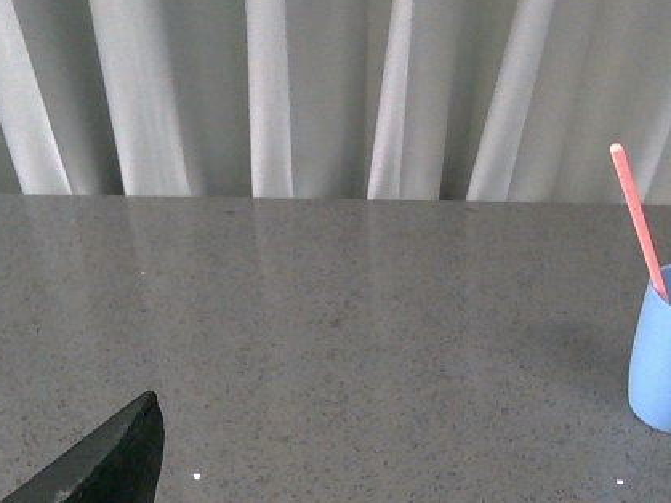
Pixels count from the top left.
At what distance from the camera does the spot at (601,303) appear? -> 56.9 cm
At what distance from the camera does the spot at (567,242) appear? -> 67.0 cm
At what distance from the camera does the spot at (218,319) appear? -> 54.9 cm
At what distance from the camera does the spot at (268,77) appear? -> 67.8 cm
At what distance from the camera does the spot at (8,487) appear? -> 39.3 cm
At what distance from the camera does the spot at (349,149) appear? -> 75.2 cm
